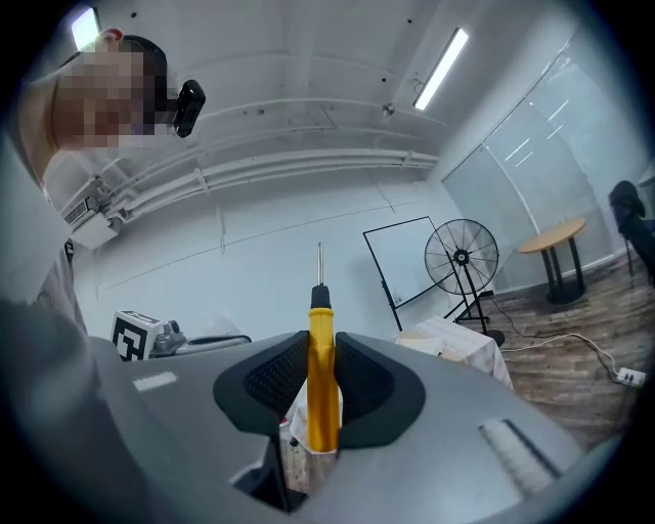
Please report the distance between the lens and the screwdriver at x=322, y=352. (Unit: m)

Roughly 0.10m.

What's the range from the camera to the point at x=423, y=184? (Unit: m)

Depth: 2.66m.

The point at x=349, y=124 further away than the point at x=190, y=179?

yes

